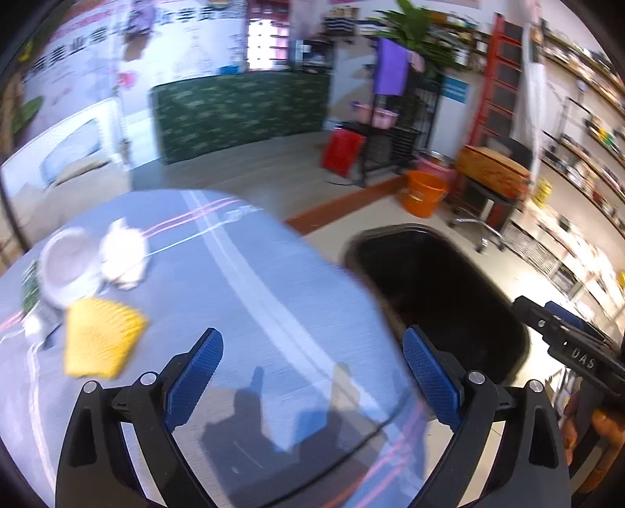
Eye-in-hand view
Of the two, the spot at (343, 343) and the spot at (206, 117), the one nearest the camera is the spot at (343, 343).
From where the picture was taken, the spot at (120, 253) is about 8.4 in away.
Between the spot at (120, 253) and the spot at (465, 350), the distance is 21.0 in.
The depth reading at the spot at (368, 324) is 7.8 in.
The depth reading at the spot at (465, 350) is 13.5 in.
